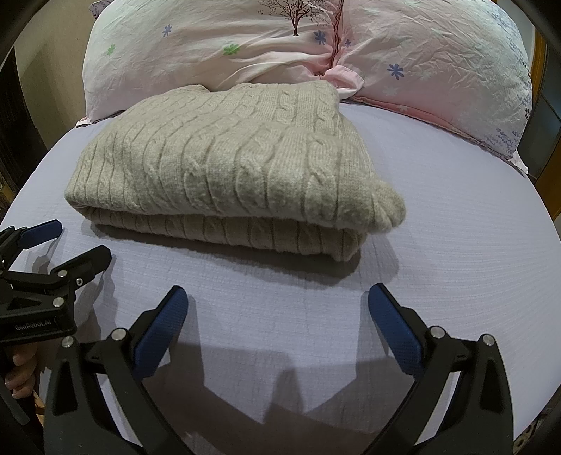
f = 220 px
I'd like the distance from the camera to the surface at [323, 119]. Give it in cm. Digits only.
12.5
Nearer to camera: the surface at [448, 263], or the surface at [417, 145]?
surface at [448, 263]
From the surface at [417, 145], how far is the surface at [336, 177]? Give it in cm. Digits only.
22.4
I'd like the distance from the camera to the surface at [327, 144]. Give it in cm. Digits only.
9.5
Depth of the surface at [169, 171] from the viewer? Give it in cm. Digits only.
9.3
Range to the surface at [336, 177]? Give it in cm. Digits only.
8.4
